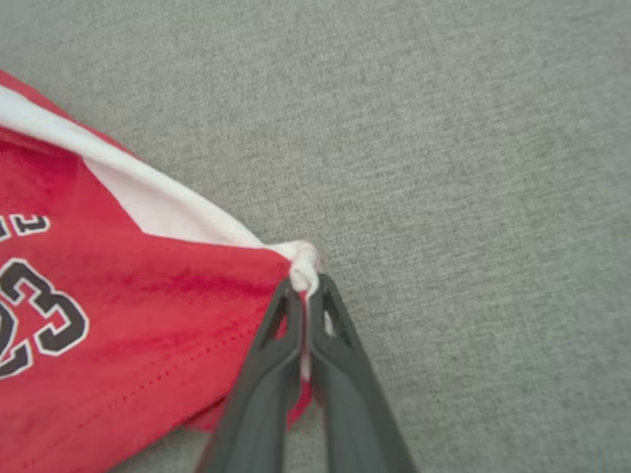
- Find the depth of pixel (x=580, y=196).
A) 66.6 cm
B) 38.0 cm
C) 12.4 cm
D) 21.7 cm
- C
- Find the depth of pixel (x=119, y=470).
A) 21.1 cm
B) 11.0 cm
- B
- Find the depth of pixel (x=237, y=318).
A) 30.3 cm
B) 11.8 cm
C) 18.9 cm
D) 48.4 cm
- B
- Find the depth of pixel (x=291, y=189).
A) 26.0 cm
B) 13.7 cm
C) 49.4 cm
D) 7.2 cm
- B
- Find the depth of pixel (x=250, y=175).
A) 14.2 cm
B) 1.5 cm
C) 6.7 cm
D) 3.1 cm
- A
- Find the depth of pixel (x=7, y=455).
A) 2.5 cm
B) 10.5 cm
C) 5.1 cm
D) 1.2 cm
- B
